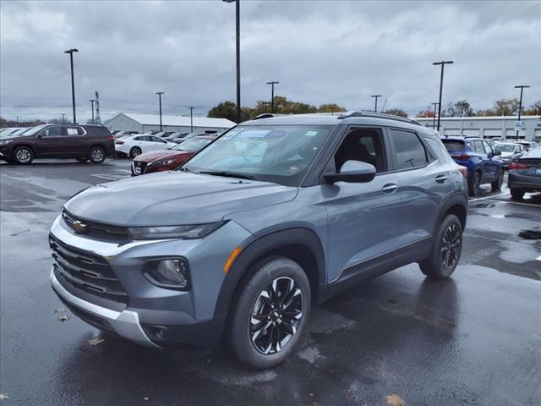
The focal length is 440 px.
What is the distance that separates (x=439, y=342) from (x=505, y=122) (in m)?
78.9

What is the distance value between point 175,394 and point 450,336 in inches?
92.2

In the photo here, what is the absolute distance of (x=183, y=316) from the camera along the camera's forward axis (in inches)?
100

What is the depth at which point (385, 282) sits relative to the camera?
5133mm

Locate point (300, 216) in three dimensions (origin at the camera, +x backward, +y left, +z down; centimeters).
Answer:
(-311, -21, 9)

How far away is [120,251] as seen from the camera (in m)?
2.54

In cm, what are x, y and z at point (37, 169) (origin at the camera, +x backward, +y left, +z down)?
(-1819, 962, -138)

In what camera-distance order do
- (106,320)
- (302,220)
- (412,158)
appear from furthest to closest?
1. (412,158)
2. (302,220)
3. (106,320)

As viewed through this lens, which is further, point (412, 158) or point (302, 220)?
point (412, 158)

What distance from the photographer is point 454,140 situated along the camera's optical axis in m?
12.7

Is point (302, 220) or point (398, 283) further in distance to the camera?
point (398, 283)

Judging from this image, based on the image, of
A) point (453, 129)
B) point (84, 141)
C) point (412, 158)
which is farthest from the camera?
point (453, 129)

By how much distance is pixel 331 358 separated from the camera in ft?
11.0

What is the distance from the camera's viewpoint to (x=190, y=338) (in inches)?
103

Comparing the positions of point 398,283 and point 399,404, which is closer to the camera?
point 399,404

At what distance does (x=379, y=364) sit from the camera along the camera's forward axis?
3256 mm

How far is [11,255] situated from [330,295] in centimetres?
466

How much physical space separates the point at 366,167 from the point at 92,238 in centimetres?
200

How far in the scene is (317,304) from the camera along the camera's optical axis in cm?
347

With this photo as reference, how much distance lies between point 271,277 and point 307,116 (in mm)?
1877

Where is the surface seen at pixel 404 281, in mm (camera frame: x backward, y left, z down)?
(-5172, -1575, 919)

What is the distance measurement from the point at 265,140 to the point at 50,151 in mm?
19566

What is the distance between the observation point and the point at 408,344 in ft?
11.8
